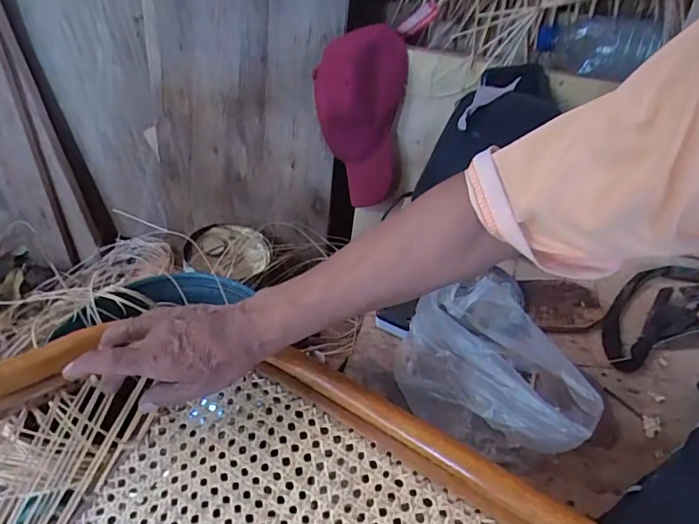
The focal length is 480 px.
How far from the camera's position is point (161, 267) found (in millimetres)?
1110

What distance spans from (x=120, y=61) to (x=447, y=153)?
690 millimetres

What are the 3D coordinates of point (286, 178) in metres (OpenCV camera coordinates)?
(-0.120, -0.158, 0.918)

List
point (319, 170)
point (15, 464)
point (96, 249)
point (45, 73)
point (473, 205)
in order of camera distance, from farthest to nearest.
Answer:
point (96, 249) → point (45, 73) → point (319, 170) → point (15, 464) → point (473, 205)

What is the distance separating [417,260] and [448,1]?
56.2 centimetres

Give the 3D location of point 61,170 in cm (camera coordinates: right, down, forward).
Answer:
(-67.7, -21.6, 112.5)

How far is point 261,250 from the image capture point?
0.961 m

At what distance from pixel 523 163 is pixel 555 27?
1.609 feet

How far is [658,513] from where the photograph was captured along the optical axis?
1.252 ft

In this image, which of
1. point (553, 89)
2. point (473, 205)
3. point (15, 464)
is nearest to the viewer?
point (473, 205)

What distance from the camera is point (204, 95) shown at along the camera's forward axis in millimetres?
913

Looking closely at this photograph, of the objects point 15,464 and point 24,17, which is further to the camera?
point 24,17

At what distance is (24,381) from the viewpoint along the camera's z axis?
0.391 m

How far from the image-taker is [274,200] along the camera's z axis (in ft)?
3.125

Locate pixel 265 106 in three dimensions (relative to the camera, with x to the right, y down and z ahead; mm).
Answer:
(-152, -283, 882)

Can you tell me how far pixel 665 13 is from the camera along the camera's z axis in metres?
0.637

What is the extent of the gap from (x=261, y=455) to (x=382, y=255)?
20.5cm

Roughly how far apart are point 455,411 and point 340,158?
464 mm

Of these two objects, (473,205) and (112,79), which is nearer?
(473,205)

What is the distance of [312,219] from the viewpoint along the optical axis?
96.1 cm

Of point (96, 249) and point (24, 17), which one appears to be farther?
point (96, 249)

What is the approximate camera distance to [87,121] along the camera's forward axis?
106.9 centimetres

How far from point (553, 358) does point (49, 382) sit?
45.5cm
